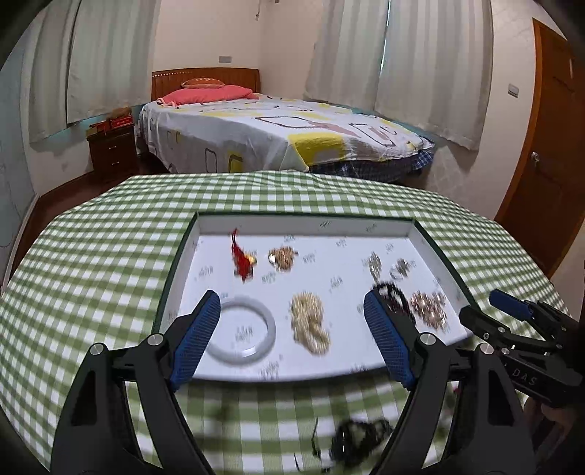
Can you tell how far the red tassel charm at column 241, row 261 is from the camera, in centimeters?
About 25.0 cm.
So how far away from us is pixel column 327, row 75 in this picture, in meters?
Around 1.684 m.
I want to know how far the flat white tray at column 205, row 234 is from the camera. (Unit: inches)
Roughly 11.5 in from the viewpoint.
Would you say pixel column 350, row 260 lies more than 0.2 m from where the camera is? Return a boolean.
true
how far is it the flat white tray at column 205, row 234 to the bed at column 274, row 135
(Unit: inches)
Close to 14.7 in.
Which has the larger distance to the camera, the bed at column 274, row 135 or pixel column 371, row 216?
The bed at column 274, row 135 is further away.
